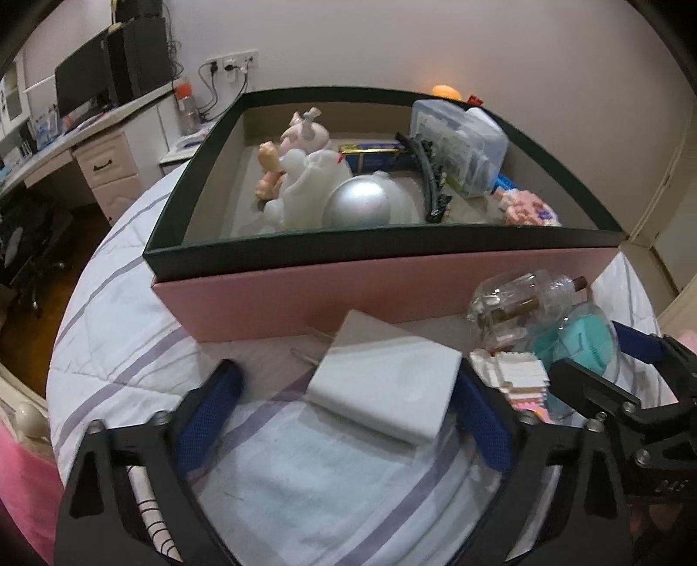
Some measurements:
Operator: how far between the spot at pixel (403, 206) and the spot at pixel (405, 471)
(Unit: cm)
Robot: 11.0 cm
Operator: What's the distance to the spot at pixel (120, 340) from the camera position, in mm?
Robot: 105 mm
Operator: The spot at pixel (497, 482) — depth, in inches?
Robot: 3.1 in
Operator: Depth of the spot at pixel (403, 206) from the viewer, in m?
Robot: 0.111 m
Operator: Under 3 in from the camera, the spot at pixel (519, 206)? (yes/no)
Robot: no
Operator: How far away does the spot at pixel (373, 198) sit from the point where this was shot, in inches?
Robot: 4.3 in
